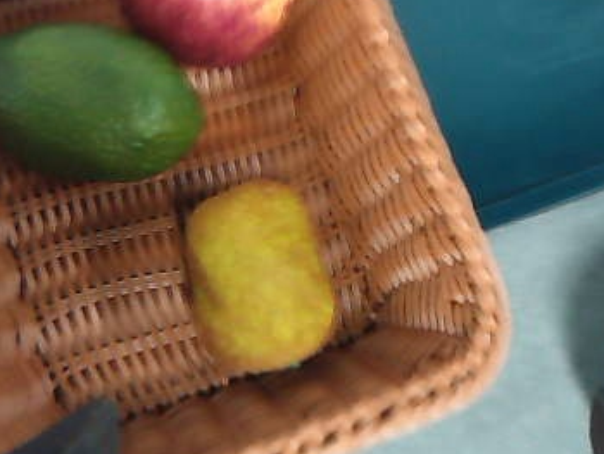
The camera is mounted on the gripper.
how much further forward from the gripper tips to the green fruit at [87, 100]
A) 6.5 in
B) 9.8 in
A) 6.5 in
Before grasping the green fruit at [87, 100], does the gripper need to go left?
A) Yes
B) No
A) Yes
